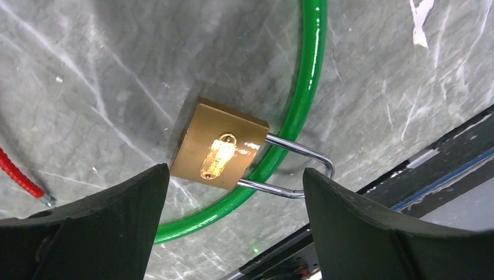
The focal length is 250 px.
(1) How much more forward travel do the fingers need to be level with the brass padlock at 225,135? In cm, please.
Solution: 1.3
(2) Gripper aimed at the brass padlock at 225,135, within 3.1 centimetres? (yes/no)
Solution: yes
